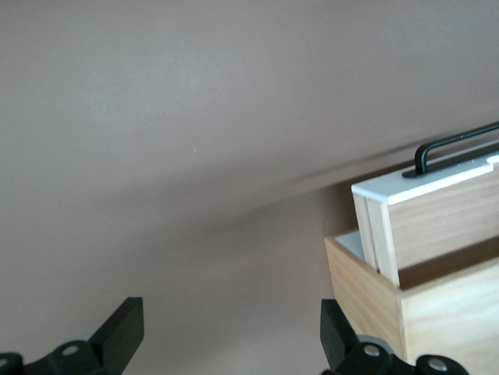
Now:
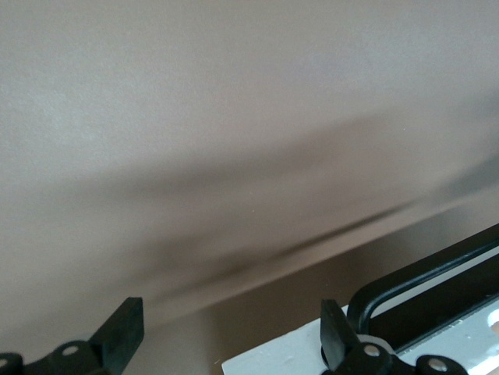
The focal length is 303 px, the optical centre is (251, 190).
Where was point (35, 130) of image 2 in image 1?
[246, 77]
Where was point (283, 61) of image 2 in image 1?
[374, 33]
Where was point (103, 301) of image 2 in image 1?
[270, 173]
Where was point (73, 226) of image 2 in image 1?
[260, 129]
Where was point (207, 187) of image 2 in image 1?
[328, 111]
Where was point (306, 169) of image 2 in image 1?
[386, 102]
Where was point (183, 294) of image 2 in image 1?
[311, 175]
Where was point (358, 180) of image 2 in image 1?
[419, 111]
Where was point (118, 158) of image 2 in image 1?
[283, 92]
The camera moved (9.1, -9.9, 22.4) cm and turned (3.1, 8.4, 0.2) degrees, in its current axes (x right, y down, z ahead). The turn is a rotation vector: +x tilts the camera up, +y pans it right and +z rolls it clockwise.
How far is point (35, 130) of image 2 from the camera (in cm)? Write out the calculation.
Match in image 1: (246, 77)
Lens distortion: small
Corrected for the turn = (246, 77) rotated by (-3.1, -8.4, -0.2) degrees = (201, 94)
Parallax in x = 201 - 35 = 166 px
Pixels from centre = 201 - 251 = -50 px
Depth = (focal length * move right - pixels from centre * move ahead) / parallax = (303 * 9.1 - (-50) * 22.4) / 166 = (2757.3 - (-1120)) / 166 = 3877.3 / 166 = 23.4 cm
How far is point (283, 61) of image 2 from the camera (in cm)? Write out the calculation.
Match in image 1: (374, 33)
Lens distortion: small
Corrected for the turn = (374, 33) rotated by (-3.1, -8.4, -0.2) degrees = (322, 59)
Parallax in x = 322 - 283 = 39 px
Pixels from centre = 322 - 251 = 71 px
Depth = (focal length * move right - pixels from centre * move ahead) / parallax = (303 * 9.1 - 71 * 22.4) / 39 = (2757.3 - 1590.4) / 39 = 1166.9 / 39 = 29.9 cm
